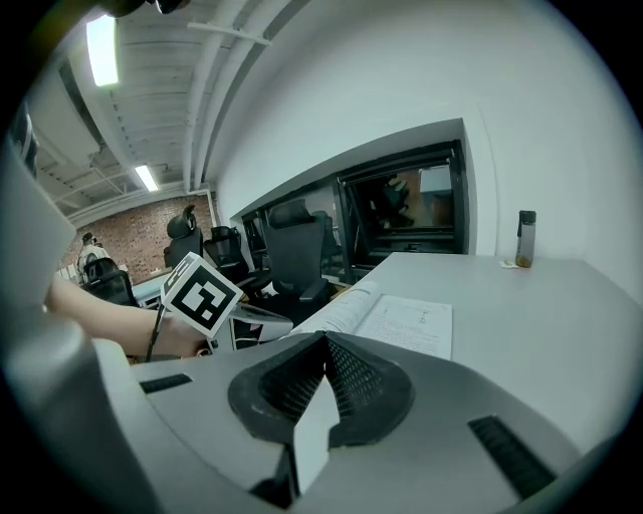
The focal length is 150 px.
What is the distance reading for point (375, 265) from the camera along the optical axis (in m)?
1.332

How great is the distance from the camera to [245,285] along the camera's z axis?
3.203 ft

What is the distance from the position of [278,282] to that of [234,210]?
75.96 inches

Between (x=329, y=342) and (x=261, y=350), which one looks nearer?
(x=261, y=350)

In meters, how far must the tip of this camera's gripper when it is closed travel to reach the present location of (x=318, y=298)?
0.636

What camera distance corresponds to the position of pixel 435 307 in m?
0.288

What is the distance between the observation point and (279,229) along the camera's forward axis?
1132 millimetres

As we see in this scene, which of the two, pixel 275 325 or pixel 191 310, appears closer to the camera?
pixel 191 310

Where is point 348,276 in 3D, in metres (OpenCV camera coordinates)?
(0.222, 0.174, 1.440)

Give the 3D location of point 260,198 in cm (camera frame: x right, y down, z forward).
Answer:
(-76.1, -71.4, 165.8)

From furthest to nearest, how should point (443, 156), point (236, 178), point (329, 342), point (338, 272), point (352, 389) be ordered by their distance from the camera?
point (236, 178)
point (338, 272)
point (443, 156)
point (329, 342)
point (352, 389)

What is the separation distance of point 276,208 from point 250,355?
116.6cm

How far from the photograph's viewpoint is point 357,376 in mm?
67

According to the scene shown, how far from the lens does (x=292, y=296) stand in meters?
1.162

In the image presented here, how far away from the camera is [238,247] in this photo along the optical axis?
1907 millimetres

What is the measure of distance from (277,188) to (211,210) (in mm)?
2901

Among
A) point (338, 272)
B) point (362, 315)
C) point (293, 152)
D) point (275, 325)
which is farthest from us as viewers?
point (338, 272)

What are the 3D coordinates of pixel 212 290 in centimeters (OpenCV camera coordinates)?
(-12.2, 3.5, 14.2)

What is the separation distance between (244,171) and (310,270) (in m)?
1.746

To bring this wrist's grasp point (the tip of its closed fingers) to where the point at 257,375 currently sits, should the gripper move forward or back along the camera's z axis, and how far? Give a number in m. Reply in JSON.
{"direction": "back", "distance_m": 0.057}

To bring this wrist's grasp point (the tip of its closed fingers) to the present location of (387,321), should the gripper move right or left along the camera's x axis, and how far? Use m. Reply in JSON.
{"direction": "right", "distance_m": 0.135}

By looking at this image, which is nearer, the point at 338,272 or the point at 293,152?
the point at 293,152

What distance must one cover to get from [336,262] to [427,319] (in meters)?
1.492

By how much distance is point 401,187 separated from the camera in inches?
51.09

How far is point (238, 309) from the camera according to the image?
0.656 ft

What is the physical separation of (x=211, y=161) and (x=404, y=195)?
10.970 ft

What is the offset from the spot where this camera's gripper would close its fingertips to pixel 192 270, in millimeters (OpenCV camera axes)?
(-132, -40, 24)
